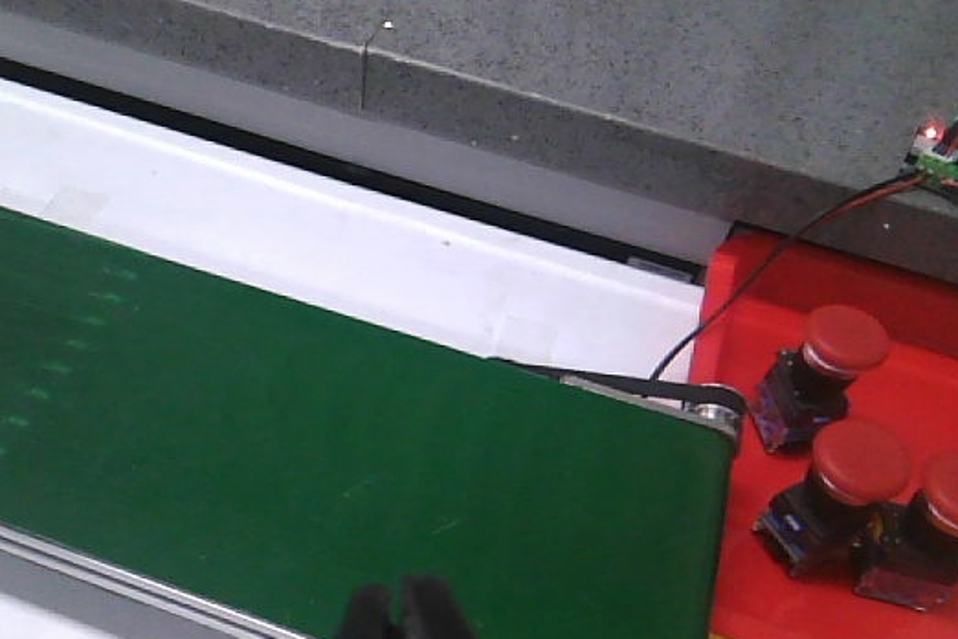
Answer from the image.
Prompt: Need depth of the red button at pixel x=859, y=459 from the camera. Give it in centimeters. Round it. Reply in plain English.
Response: From where the picture was taken, the red button at pixel x=859, y=459 is about 37 cm away.

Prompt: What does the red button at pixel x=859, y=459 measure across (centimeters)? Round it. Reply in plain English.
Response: The red button at pixel x=859, y=459 has a width of 4 cm.

